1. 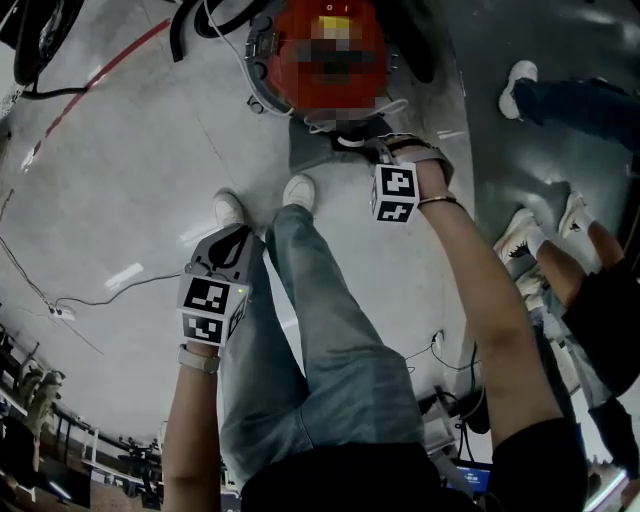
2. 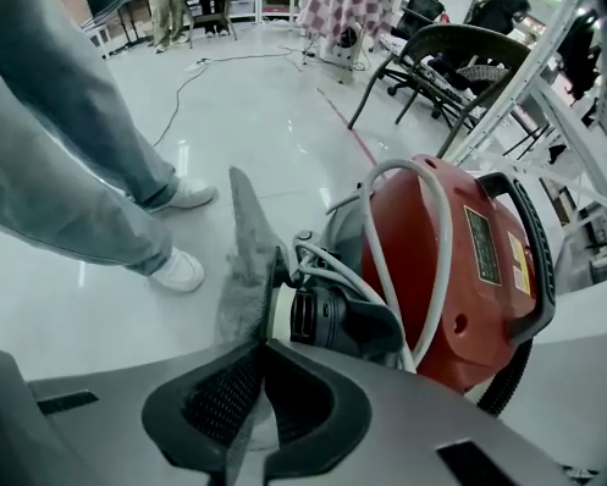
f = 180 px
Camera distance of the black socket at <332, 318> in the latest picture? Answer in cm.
12 cm
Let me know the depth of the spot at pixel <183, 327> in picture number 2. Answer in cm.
43 cm
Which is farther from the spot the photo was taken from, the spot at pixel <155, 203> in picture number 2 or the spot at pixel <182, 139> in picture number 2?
The spot at pixel <182, 139> in picture number 2
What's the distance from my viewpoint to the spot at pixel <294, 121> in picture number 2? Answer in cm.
79 cm
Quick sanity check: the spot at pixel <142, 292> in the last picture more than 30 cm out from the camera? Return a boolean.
True
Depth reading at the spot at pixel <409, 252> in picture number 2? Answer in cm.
12 cm
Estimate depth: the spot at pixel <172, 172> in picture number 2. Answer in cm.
44 cm
